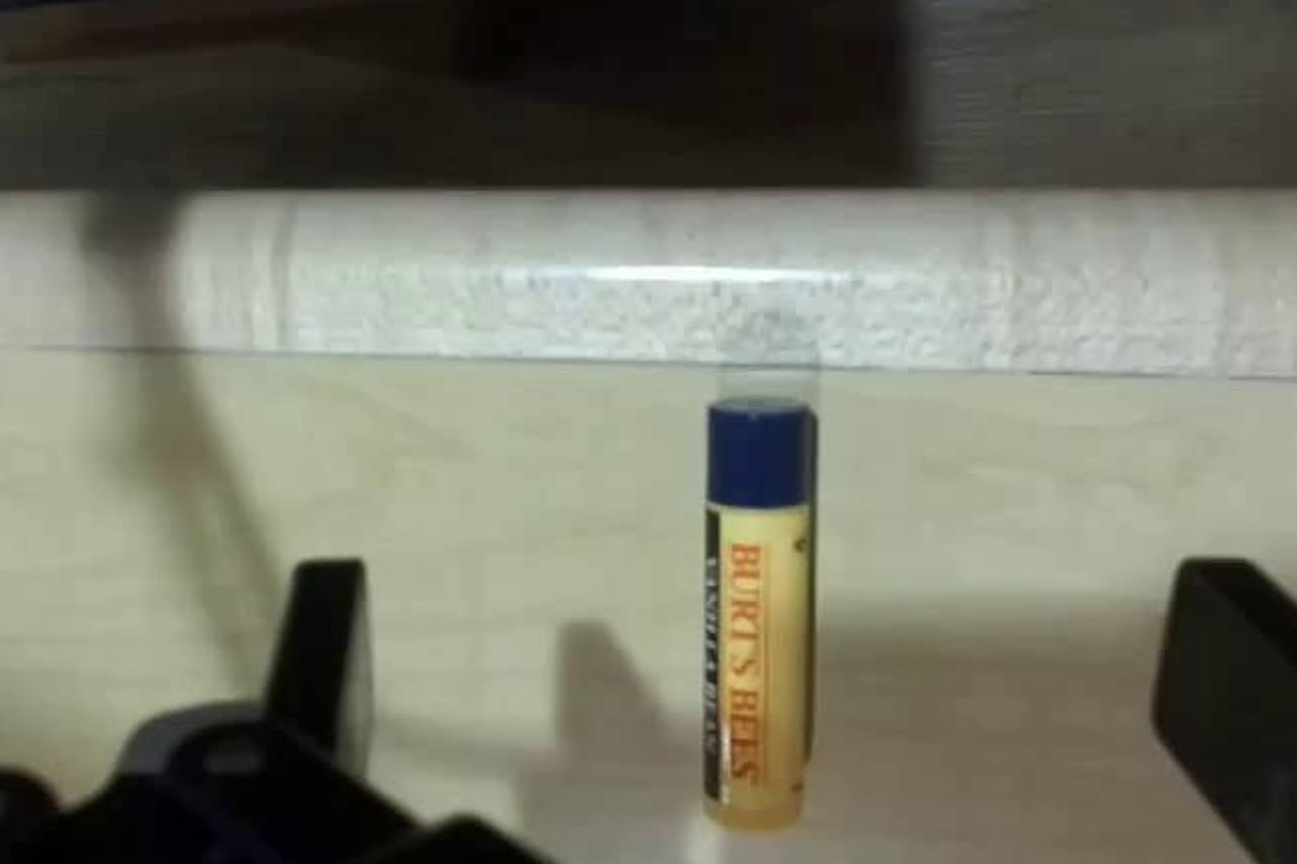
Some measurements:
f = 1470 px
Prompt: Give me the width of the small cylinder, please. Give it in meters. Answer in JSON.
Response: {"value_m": 0.017}

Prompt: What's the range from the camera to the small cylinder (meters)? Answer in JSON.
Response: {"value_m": 0.229}

